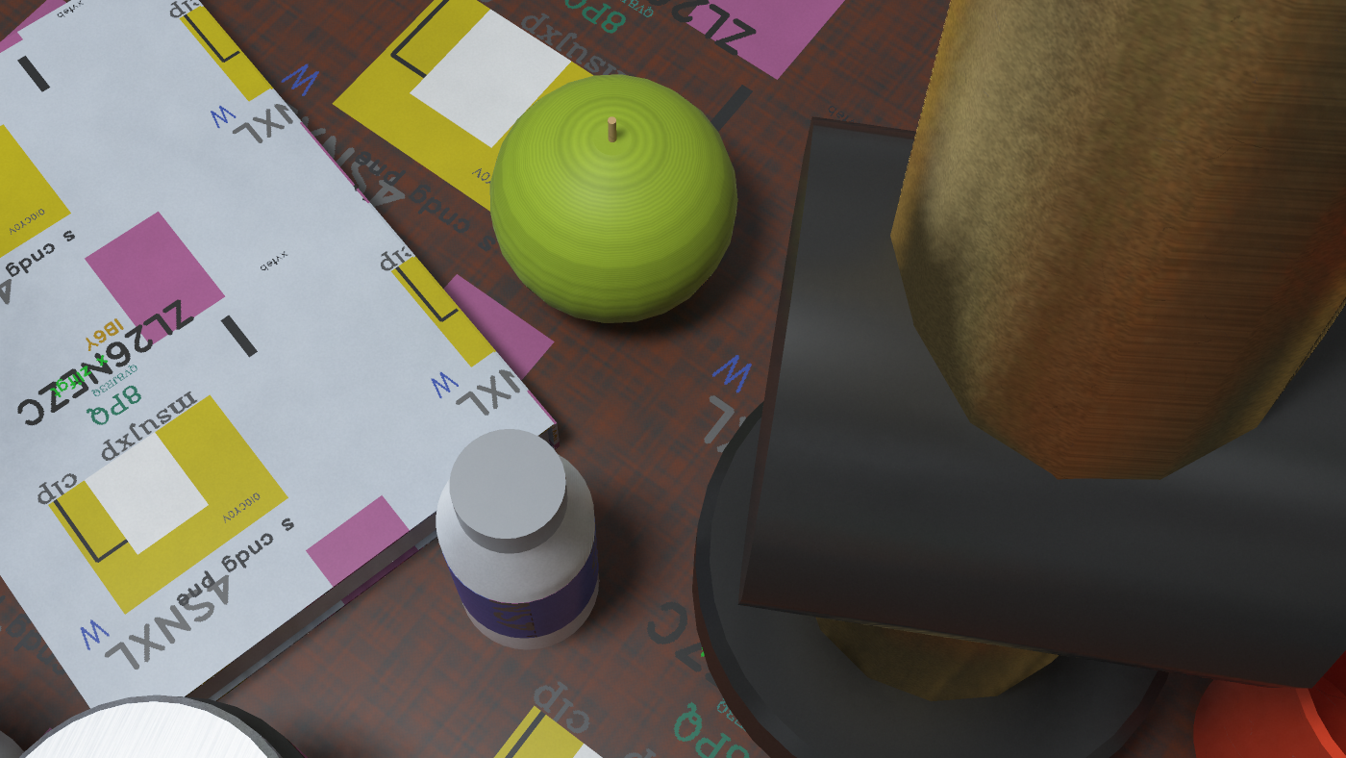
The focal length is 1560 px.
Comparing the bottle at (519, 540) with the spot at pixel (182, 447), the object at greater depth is the spot at pixel (182, 447).
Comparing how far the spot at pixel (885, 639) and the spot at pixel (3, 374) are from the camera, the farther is the spot at pixel (3, 374).
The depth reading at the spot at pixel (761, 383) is 515 millimeters.
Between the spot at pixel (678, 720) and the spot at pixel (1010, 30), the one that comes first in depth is the spot at pixel (1010, 30).
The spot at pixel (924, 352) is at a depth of 293 millimeters.
